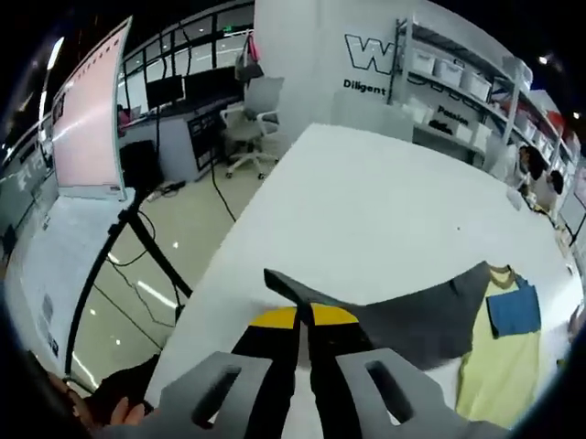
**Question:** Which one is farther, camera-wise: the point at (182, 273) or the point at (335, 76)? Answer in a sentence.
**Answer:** When the point at (182, 273) and the point at (335, 76) are compared by camera distance, the farther is the point at (335, 76).

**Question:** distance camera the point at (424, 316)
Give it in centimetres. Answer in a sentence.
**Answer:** Judging by eye, the point at (424, 316) is 20 centimetres from the camera.

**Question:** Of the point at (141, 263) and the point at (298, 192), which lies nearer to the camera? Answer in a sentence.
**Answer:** Looking at the point at (141, 263) and the point at (298, 192), what sits nearer the lens is the point at (298, 192).

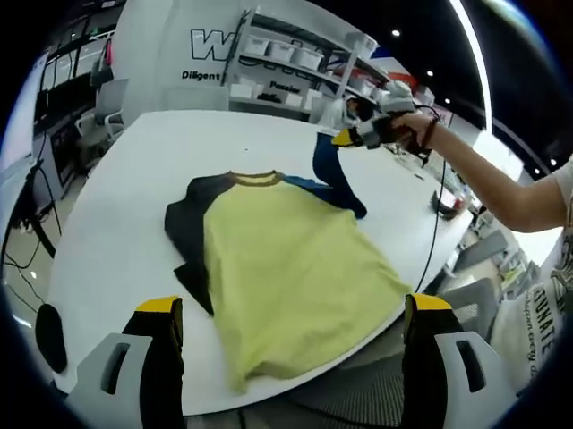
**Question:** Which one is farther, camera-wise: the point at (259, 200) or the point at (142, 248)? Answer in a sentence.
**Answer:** When the point at (259, 200) and the point at (142, 248) are compared by camera distance, the farther is the point at (259, 200).

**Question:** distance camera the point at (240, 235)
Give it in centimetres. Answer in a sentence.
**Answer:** Judging by eye, the point at (240, 235) is 30 centimetres from the camera.

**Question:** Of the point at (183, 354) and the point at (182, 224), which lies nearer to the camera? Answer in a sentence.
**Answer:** Looking at the point at (183, 354) and the point at (182, 224), what sits nearer the lens is the point at (183, 354).

